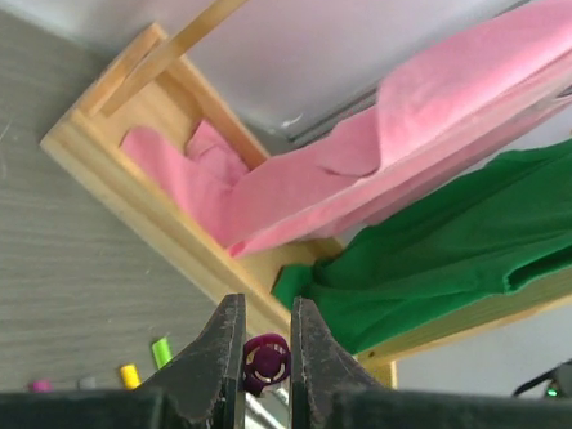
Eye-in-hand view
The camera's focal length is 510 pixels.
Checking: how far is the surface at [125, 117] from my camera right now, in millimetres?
560 millimetres
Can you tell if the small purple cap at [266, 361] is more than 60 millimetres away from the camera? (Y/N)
Y
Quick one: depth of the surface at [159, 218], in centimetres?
49 centimetres
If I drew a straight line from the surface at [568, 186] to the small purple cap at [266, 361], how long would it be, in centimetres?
56 centimetres
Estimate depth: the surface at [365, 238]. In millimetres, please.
766 millimetres
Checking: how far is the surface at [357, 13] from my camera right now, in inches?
29 inches
